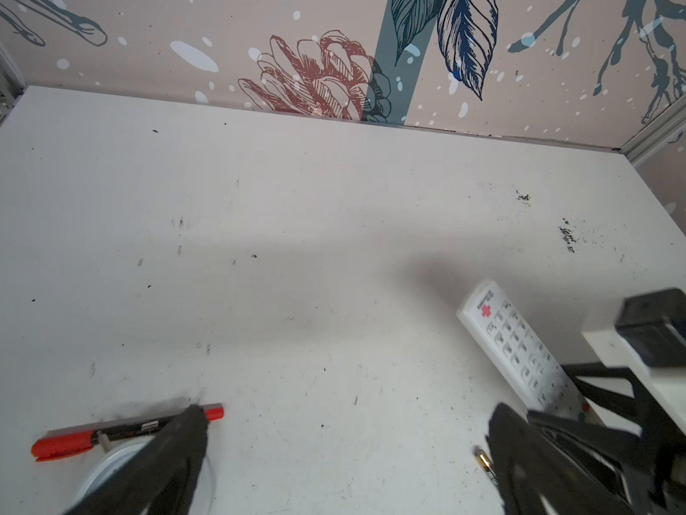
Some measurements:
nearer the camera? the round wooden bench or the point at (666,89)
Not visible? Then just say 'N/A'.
N/A

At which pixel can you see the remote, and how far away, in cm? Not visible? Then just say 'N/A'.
(515,352), 25 centimeters

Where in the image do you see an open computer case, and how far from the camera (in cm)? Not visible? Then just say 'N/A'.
N/A

